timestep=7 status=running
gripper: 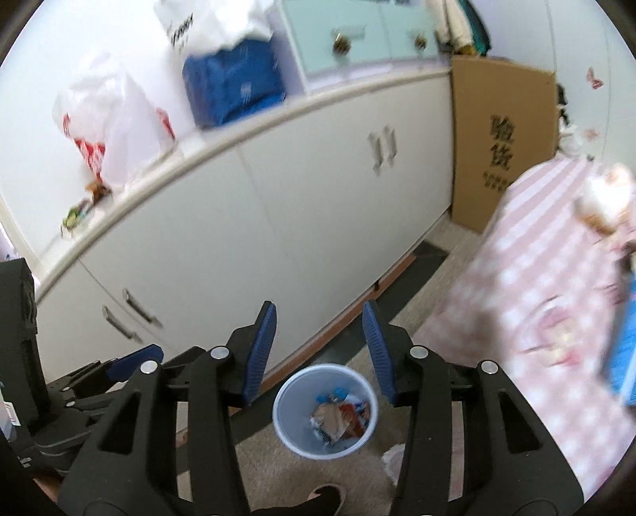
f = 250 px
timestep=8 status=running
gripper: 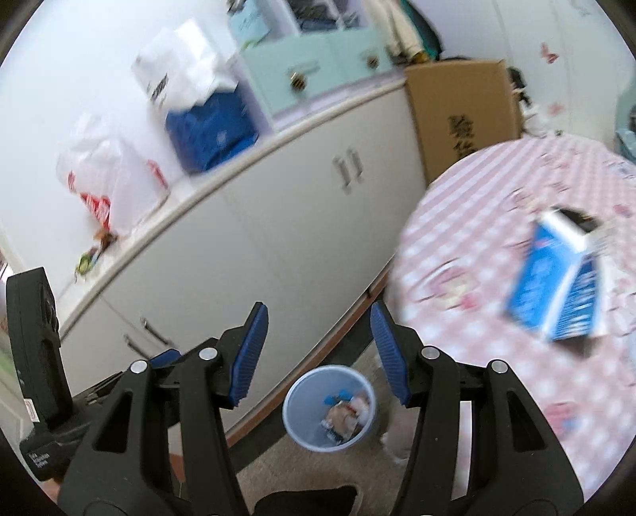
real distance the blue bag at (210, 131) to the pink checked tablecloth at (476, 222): 67.0 cm
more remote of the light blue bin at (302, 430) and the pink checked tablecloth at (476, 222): the light blue bin
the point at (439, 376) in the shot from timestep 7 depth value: 6.2 cm
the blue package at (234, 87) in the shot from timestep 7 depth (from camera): 47.7 cm
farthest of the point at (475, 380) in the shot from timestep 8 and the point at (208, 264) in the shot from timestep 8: the point at (208, 264) in the shot from timestep 8
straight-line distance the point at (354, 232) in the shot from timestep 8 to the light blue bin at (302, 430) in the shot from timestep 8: 67.9 cm
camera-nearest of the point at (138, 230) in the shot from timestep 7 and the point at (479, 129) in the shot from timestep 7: the point at (138, 230) in the shot from timestep 7
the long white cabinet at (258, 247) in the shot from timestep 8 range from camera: 62.4 cm
